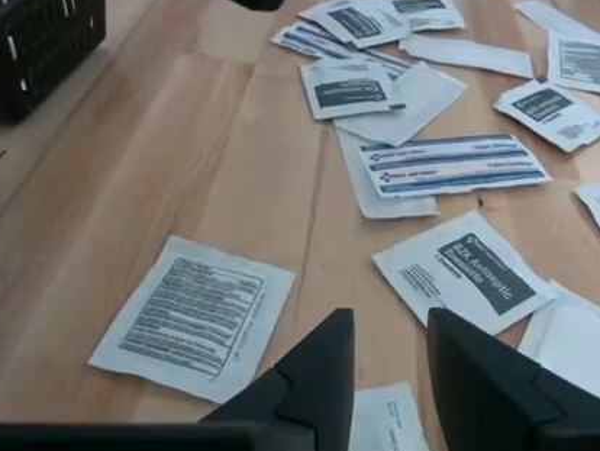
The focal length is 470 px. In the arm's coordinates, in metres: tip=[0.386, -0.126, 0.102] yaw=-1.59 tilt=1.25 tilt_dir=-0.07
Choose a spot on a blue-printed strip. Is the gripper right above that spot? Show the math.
Blue-printed strip: at (516, 174)
Where the gripper would land: (359, 448)
Offset right in the picture ≈ 0.075 m
Offset up in the picture ≈ 0.131 m
Picture right, in the arm's axes = (cos(yaw), sin(yaw)) = (cos(-1.59), sin(-1.59)) = (-0.019, -1.000)
Picture up, in the arm's axes = (-sin(yaw), cos(yaw)) = (1.000, -0.019)
Move = offset right × picture right + offset up × picture up = 0.075 × (-0.019, -1.000) + 0.131 × (1.000, -0.019) = (0.130, -0.077) m
Goal = tip + move = (0.386, -0.126) + (0.130, -0.077) = (0.516, -0.203) m
Distance to move = √(0.130² + (-0.077)²) = 0.151 m
Lined up (within 0.02 m)? 0.151 ≥ 0.02, so no
